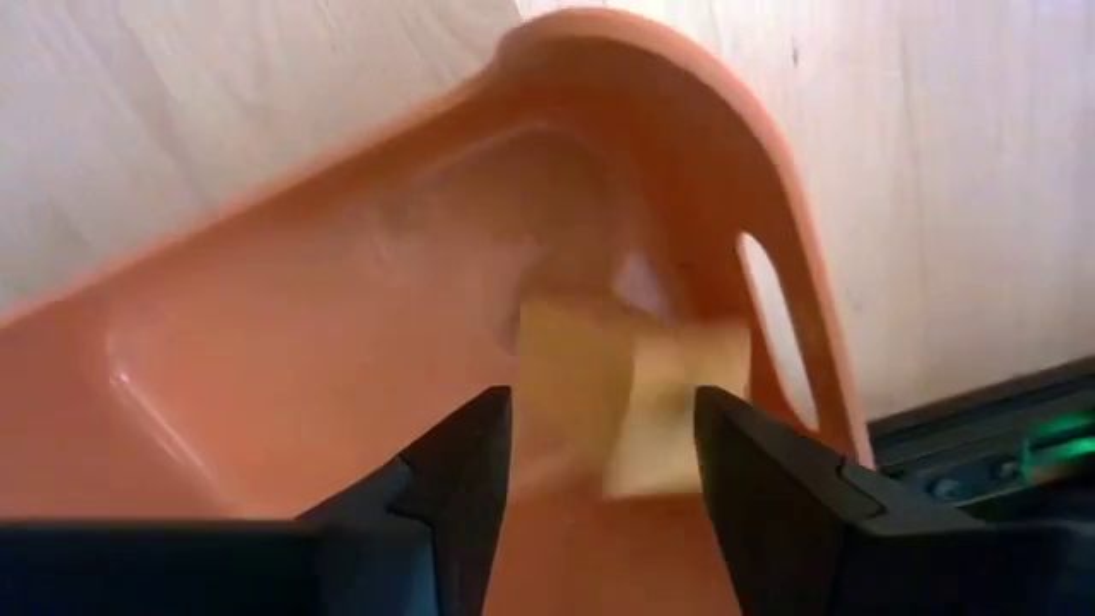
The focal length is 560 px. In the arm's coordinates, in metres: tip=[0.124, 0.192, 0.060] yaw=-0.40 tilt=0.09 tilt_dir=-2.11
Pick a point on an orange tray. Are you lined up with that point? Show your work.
Orange tray: at (308, 343)
Going straight down, the gripper lands at: (599, 373)
Gap right in the picture: about -0.089 m
Gap up in the picture: about -0.023 m (as if seen from straight overhead; perspective puts the point's pixel above the landing spot)
Picture right, in the arm's axes = (cos(yaw), sin(yaw)) = (cos(-0.40), sin(-0.40)) = (0.921, -0.389)
Picture up, in the arm's axes = (-sin(yaw), cos(yaw)) = (0.389, 0.921)
Move = gap right * picture right + gap up * picture up = -0.089 * (0.921, -0.389) + (-0.023) * (0.389, 0.921) = (-0.091, 0.013) m
Goal = tip + move = (0.124, 0.192) + (-0.091, 0.013) = (0.033, 0.205) m
Length of the move = sqrt((-0.091)^2 + 0.013^2) = 0.092 m
Lined up (within 0.02 m)? 0.092 >= 0.02, so no
